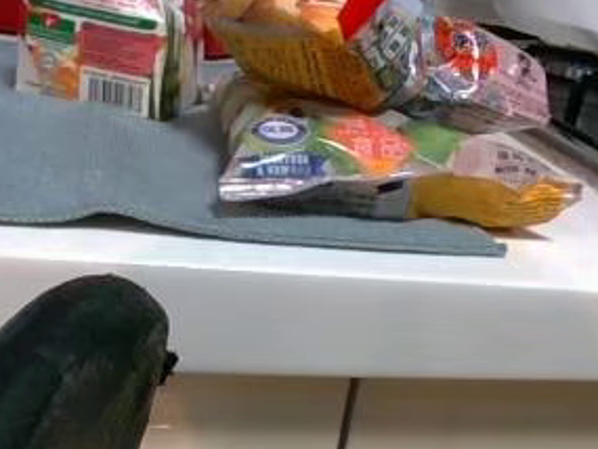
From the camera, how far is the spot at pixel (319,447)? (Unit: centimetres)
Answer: Maybe 29.3 cm.
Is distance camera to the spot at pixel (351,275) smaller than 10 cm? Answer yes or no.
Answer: no
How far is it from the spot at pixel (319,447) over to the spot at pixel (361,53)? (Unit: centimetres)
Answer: It's about 13.6 cm.
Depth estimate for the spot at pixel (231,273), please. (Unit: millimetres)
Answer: About 246 mm from the camera.
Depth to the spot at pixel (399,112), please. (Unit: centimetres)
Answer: That's 32.0 cm.
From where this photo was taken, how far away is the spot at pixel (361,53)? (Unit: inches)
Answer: 11.1 in from the camera.
